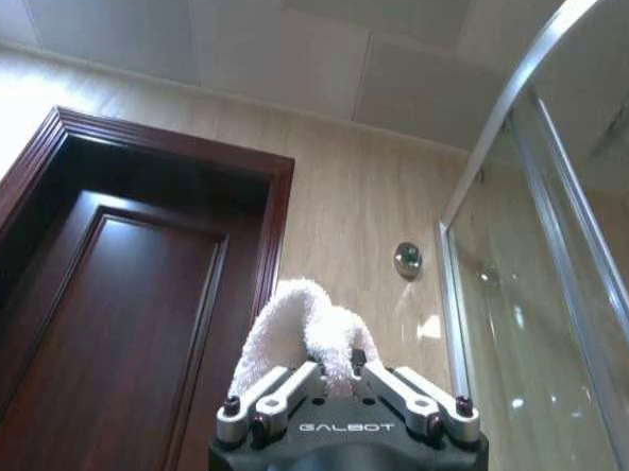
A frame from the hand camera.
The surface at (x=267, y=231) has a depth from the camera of 106.5 cm.
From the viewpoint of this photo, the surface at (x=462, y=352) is 92.3 cm away.
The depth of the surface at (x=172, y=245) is 112.7 cm.
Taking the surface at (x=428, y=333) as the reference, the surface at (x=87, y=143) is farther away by 15.7 cm.
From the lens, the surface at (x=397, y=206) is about 119.9 cm away.
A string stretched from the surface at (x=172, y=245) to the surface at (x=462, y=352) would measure 91.7 cm.
